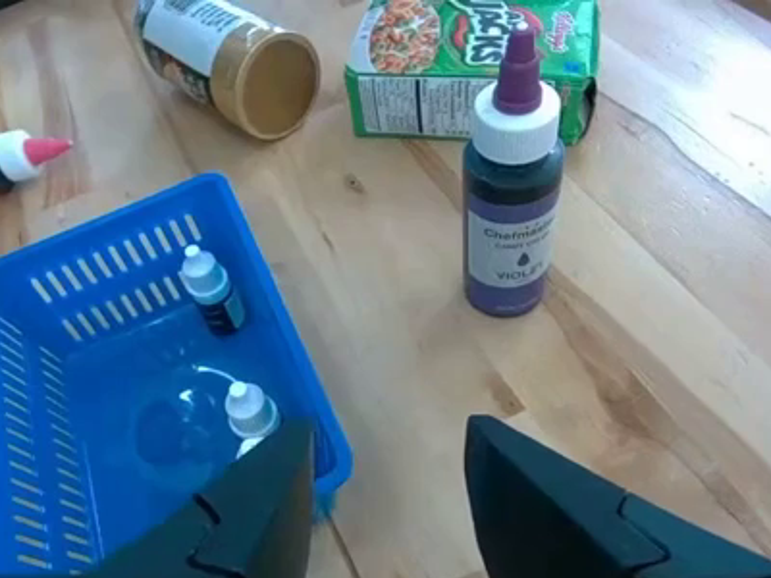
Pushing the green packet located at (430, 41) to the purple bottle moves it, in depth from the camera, closer
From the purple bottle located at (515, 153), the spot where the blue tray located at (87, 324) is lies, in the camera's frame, 17.2 centimeters left, 5.3 centimeters down and 8.5 centimeters forward.
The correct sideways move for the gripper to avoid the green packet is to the left.
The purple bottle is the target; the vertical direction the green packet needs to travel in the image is down.
